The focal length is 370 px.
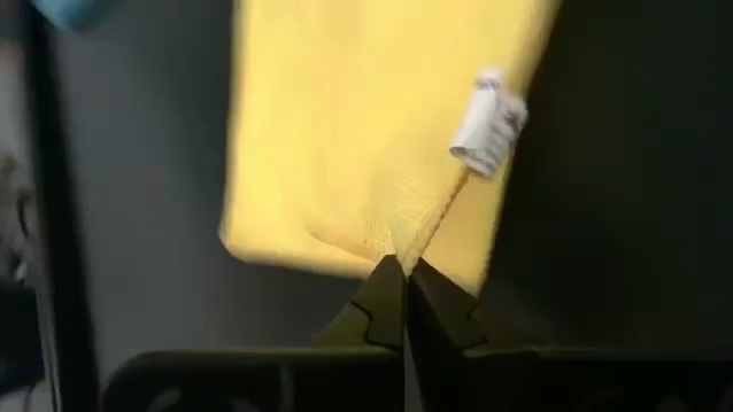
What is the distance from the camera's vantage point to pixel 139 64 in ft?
1.065

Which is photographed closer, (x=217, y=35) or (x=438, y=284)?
(x=438, y=284)

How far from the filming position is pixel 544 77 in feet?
0.594

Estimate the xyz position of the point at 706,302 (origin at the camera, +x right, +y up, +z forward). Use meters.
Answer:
(0.140, -0.040, 0.150)

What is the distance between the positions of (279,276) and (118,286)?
0.589ft

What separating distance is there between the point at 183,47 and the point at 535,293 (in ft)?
1.018

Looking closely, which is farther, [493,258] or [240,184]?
[240,184]

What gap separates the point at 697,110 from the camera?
6.04 inches

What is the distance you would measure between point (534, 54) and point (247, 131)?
0.174 meters

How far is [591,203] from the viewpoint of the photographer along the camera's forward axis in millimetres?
170

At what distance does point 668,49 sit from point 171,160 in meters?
0.322

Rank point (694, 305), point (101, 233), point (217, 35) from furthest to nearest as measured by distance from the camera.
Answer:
point (101, 233) → point (217, 35) → point (694, 305)

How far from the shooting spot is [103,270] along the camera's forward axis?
336 mm

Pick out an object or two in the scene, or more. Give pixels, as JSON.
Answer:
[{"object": "white tag", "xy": [487, 121]}]

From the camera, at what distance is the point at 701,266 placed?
0.496ft

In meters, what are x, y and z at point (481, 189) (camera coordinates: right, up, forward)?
(0.046, 0.006, 0.149)

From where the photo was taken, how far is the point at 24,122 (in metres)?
0.373

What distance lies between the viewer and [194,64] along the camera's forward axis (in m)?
0.292
